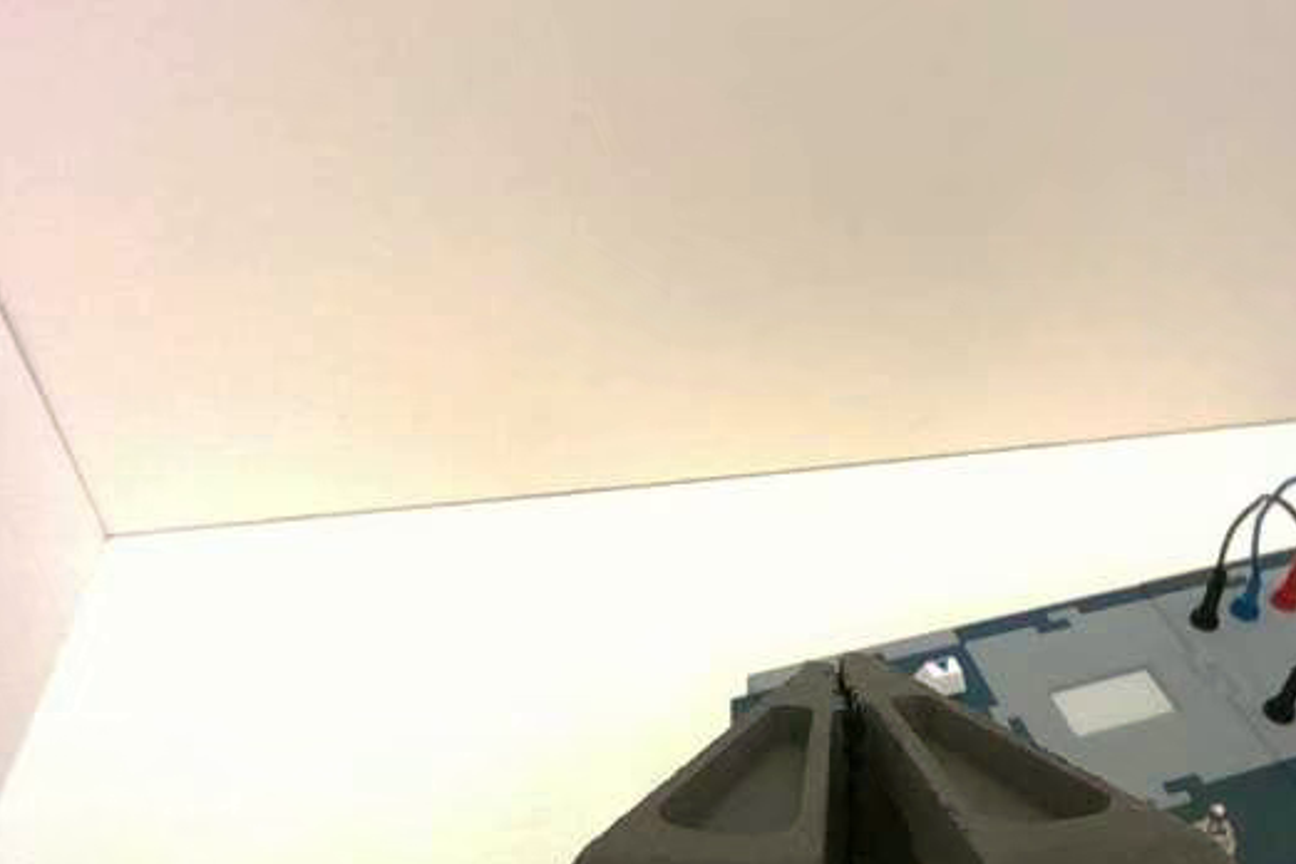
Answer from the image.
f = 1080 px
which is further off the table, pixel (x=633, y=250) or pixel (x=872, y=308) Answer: pixel (x=633, y=250)
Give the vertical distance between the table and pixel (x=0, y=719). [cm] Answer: 2.3
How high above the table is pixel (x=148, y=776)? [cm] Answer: 0.0
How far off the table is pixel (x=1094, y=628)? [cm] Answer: 8.6
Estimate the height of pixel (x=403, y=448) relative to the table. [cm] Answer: 4.9
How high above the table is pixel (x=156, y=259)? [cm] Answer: 18.4
